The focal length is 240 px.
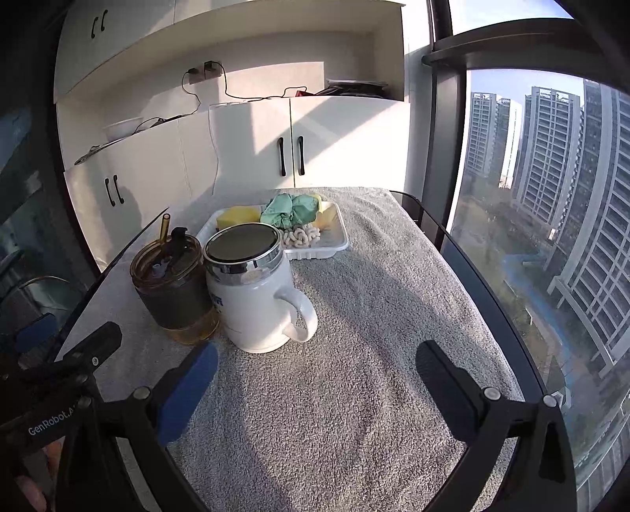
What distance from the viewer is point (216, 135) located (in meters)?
0.65

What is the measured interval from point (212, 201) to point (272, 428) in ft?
2.10

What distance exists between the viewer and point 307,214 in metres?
0.40

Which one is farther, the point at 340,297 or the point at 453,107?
the point at 453,107

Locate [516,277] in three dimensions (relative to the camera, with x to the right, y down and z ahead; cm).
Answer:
(70.5, 1.5, 63.5)

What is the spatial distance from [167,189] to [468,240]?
118.4 cm

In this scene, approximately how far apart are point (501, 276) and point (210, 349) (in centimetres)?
97.1

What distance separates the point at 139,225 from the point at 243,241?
0.94 meters

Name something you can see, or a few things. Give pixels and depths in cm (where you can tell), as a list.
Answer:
- crumpled green cloth [291, 210]: 39.7 cm
- yellow sponge [237, 217]: 41.5 cm
- white tray [335, 240]

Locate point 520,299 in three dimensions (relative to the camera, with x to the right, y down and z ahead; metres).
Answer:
(0.717, 0.091, 0.618)

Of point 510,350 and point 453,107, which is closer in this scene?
point 510,350

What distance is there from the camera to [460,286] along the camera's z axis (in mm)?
330

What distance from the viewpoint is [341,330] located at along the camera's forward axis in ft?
0.92

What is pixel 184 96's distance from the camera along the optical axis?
821mm

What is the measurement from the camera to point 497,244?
28.53 inches

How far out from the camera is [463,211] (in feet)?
2.46

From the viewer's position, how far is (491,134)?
53.2cm

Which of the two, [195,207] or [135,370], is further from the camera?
[195,207]
